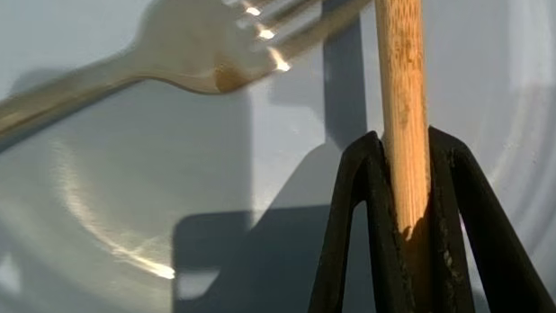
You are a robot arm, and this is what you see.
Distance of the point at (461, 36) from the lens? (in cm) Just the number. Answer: 14.3
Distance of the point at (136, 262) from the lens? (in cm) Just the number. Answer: 13.3
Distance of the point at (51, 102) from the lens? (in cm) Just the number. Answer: 13.6
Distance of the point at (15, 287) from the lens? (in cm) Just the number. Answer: 12.7
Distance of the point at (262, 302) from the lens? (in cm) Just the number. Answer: 13.4
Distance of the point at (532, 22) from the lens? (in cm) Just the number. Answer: 14.2
